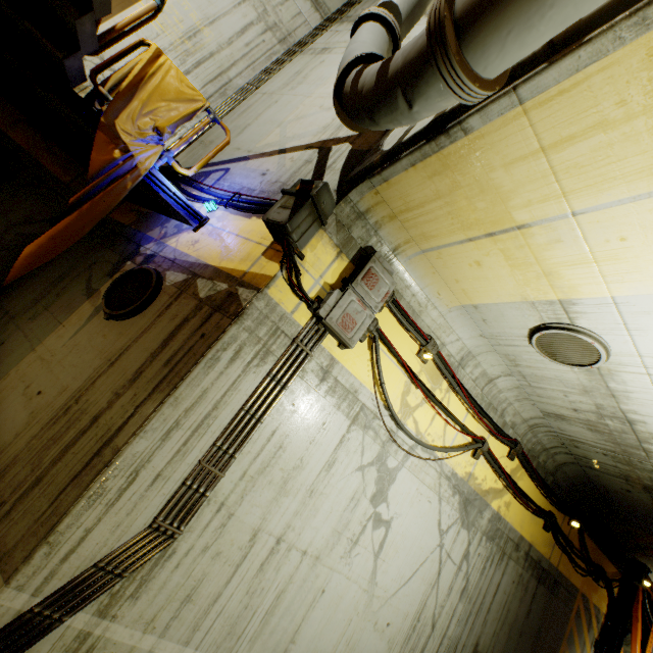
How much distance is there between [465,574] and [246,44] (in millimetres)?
11139

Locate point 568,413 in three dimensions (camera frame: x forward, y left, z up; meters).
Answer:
(5.35, -3.97, -1.43)

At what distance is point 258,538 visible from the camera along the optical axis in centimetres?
370

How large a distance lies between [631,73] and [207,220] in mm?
4459

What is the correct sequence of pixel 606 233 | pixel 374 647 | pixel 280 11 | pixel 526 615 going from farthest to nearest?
pixel 280 11, pixel 526 615, pixel 374 647, pixel 606 233

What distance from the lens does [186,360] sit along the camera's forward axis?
135 inches

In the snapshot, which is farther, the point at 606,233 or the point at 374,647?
the point at 374,647

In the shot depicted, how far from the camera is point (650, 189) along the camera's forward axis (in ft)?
7.83

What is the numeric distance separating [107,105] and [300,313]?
3.72 meters

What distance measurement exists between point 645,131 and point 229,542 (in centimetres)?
500

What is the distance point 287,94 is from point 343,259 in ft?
14.3

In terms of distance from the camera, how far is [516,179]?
9.48 feet

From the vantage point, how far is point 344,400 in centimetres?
425

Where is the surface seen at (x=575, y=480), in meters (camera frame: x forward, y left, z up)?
(7.03, -5.37, -3.31)

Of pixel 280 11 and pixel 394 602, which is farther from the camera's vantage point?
pixel 280 11

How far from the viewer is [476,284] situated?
4230 mm

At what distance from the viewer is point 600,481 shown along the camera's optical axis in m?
6.61

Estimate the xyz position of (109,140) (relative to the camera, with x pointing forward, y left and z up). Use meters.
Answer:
(4.09, 2.71, 2.33)

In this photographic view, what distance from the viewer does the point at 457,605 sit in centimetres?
540

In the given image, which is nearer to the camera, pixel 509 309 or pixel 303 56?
pixel 509 309

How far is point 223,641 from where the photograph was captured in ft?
11.5

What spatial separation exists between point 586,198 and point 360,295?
2328 millimetres

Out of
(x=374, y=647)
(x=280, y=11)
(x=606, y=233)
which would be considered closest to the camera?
(x=606, y=233)
